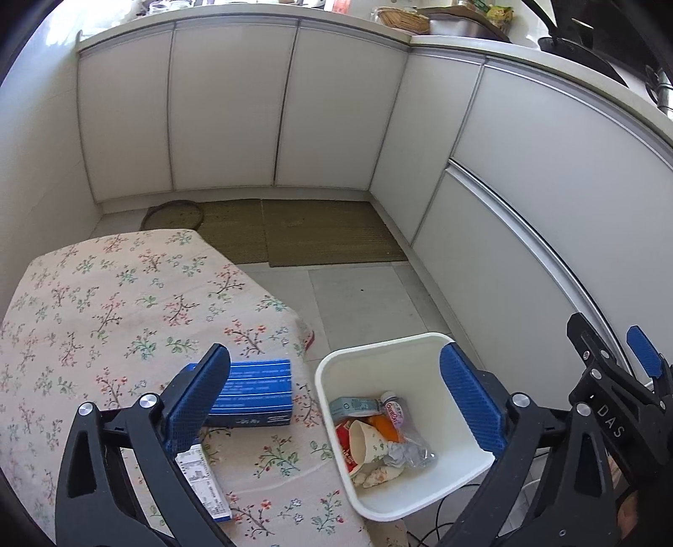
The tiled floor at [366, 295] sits 76.3 centimeters from the camera.
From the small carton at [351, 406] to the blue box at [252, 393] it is 26.4 centimeters.
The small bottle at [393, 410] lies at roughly 42.5 centimeters from the camera.
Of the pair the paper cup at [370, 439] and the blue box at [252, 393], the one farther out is the paper cup.
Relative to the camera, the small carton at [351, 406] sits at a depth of 42.8 centimeters.
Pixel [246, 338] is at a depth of 30.8 centimeters.
